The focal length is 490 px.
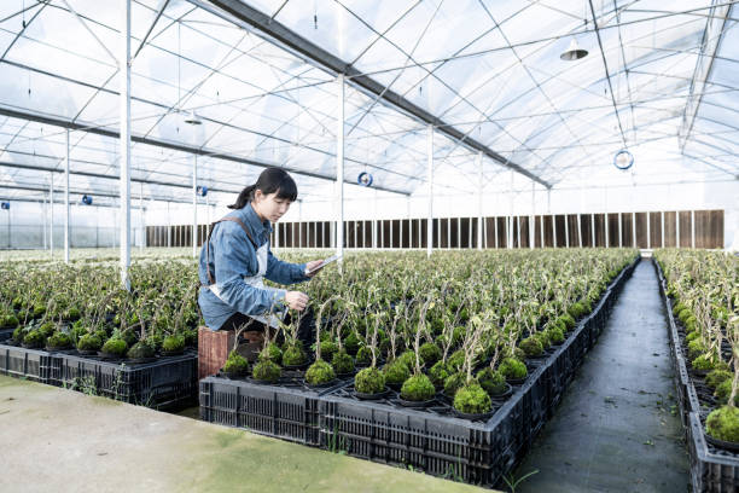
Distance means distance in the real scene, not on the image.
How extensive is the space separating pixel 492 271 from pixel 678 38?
14411 mm

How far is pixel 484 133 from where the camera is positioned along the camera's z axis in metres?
22.0

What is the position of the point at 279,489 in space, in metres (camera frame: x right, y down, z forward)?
(-0.38, 1.02, 2.03)

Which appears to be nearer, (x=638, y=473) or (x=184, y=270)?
(x=638, y=473)

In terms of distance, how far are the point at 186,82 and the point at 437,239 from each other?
27851 mm

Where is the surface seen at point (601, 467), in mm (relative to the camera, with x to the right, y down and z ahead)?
(1388, 1316, 2898)

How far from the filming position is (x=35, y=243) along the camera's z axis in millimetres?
44688

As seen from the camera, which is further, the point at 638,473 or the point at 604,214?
the point at 604,214

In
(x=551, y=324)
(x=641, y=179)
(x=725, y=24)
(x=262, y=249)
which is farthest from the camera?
(x=641, y=179)

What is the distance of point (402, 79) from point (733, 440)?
1371 cm

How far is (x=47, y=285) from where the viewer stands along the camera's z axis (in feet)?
22.5

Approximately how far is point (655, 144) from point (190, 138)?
27743 millimetres

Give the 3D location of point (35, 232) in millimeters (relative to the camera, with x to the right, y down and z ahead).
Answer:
(-30558, -1271, 44438)

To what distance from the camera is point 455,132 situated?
821 inches

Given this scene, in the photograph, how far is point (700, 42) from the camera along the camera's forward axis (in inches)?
717

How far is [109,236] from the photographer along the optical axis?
50531 millimetres

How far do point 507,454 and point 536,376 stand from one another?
0.83 metres

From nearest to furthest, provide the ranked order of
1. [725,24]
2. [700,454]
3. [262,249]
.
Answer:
[700,454], [262,249], [725,24]

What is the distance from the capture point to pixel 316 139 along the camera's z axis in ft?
72.7

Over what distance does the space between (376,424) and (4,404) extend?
8.00 ft

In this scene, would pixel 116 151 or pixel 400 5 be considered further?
pixel 116 151

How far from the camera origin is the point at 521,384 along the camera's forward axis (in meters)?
3.29

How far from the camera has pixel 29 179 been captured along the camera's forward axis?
3312cm
